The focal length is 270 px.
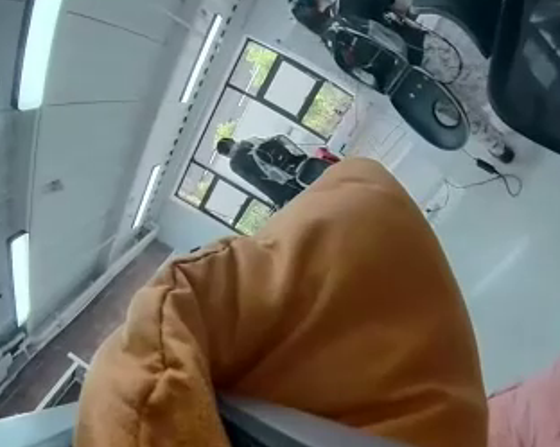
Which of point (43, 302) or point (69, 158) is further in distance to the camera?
point (43, 302)

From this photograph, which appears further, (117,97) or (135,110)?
(135,110)

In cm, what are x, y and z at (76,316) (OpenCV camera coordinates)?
(-313.1, 145.4, 324.6)

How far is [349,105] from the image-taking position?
17.096 feet

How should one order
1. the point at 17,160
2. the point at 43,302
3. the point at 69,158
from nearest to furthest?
the point at 17,160 → the point at 69,158 → the point at 43,302

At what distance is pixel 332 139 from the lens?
5.260 metres

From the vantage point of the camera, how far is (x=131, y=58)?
2.337 meters

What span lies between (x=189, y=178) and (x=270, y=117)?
203.8 centimetres

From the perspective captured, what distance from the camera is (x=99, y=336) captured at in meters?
3.316

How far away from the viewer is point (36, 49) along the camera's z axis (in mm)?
929

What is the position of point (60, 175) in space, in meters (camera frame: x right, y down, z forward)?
(-2.083, -0.567, 2.066)

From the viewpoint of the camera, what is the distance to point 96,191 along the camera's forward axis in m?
2.924

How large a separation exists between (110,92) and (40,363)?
3703mm

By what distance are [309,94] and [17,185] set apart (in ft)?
16.284

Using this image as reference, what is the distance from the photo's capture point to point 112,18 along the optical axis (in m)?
1.765

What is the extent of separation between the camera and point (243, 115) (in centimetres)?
527.9

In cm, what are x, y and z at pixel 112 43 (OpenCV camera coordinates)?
(-134.2, -170.2, 193.3)

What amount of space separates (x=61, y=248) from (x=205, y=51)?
318.7 cm

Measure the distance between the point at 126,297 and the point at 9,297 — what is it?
232.6 cm

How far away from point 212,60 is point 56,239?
4155 millimetres

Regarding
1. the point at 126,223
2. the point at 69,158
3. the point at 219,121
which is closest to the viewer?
the point at 69,158

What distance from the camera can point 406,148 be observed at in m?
3.190

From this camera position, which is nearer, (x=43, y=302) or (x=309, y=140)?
(x=43, y=302)
